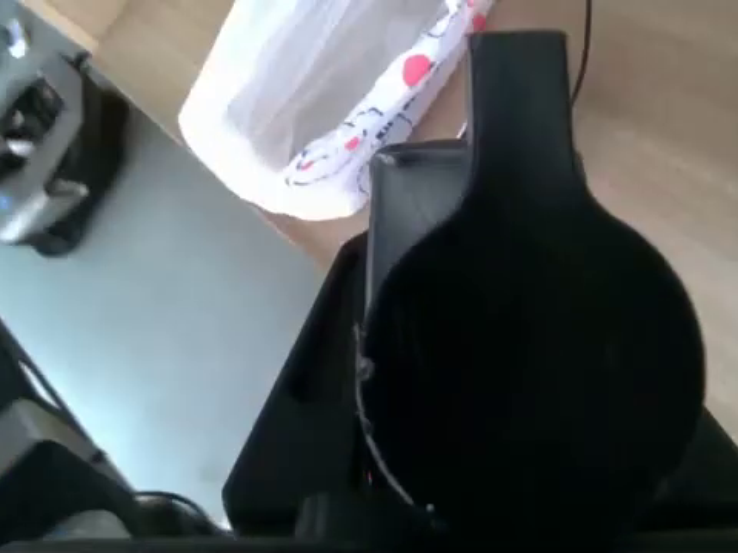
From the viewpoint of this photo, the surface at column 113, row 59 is 81 centimetres away.
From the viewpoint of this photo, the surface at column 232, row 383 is 141 centimetres away.
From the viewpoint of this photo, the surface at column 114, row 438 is 150 centimetres away.
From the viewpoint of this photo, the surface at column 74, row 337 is 168 centimetres away.
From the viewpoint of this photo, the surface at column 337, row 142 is 43 centimetres away.
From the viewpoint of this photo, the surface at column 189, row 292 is 157 centimetres away.
